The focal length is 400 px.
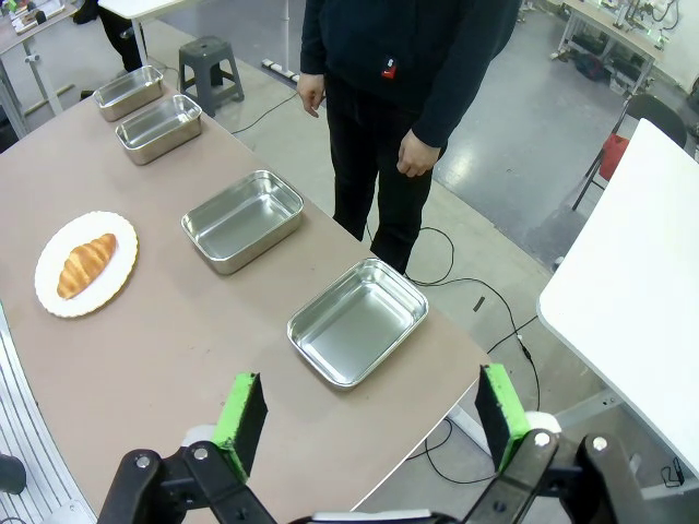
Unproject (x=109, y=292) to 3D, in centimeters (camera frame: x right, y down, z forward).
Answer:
(-39.7, 3.7, 56.9)

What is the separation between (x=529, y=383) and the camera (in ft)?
4.775

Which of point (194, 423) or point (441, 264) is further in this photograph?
point (441, 264)

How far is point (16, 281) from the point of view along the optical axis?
573 millimetres

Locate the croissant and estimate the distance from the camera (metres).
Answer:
[85,264], 0.564 metres

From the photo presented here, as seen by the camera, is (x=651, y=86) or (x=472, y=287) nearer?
(x=472, y=287)

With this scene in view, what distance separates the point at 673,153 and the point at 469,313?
42.27 inches

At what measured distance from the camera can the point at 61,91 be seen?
7.441 ft

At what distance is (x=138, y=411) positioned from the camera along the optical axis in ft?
1.597

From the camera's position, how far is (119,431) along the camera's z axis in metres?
0.465

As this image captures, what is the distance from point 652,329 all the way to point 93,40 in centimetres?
445.0

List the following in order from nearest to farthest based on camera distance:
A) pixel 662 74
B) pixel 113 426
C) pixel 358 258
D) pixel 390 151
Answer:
pixel 113 426
pixel 358 258
pixel 390 151
pixel 662 74

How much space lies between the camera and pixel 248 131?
220.3cm

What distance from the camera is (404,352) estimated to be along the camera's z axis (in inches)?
22.51

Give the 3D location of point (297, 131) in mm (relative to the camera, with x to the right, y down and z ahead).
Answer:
(-311, -818, 2228)

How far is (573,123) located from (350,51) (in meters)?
2.570

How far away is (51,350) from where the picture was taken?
1.688 feet

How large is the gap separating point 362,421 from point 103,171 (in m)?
0.736
